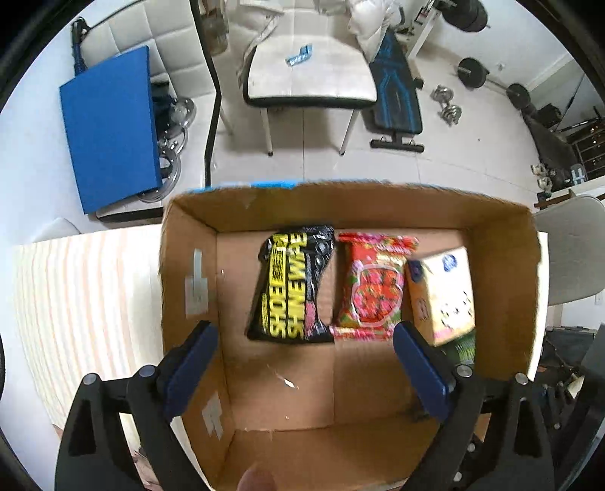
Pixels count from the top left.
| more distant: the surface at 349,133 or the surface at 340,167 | The surface at 340,167 |
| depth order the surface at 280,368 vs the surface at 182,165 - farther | The surface at 182,165 |
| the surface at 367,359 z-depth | 24 centimetres |
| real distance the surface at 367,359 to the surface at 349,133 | 90 centimetres |
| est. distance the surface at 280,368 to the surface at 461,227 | 27 centimetres |
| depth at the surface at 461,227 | 24 centimetres |
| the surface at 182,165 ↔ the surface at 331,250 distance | 54 centimetres |
